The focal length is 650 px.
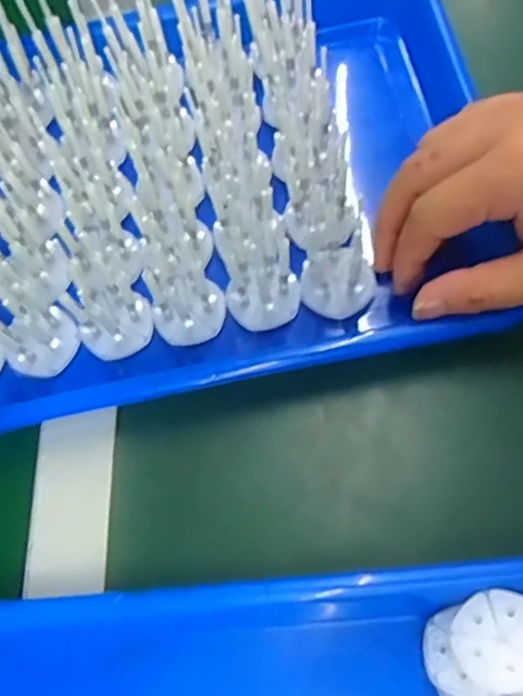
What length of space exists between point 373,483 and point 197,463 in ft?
0.299

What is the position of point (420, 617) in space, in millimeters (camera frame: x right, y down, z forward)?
(69, 118, 277)

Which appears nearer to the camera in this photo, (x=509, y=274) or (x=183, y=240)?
(x=509, y=274)

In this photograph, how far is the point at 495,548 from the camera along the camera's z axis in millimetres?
309

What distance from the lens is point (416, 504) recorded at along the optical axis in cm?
32.4

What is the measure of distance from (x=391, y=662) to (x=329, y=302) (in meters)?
0.175

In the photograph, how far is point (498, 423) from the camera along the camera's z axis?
32.6 cm

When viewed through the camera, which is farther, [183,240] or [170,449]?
[183,240]

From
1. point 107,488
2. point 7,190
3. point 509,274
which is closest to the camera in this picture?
point 509,274

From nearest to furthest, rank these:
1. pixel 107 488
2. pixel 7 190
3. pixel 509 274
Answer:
pixel 509 274 < pixel 107 488 < pixel 7 190

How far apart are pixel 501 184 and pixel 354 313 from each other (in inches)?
3.88

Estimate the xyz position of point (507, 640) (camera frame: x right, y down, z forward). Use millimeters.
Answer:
(97, 115, 248)

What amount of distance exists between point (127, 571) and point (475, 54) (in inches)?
20.08

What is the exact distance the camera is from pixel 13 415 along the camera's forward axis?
12.33 inches

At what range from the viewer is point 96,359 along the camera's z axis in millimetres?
339

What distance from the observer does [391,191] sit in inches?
12.62

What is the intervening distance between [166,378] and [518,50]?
0.440 m

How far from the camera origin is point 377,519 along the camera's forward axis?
324 mm

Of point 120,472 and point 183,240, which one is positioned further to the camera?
point 183,240

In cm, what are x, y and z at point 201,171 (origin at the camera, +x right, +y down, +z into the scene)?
(-3.4, -9.8, 37.3)

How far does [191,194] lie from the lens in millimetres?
378

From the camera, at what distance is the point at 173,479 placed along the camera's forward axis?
0.324 metres

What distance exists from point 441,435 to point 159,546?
15.2 centimetres
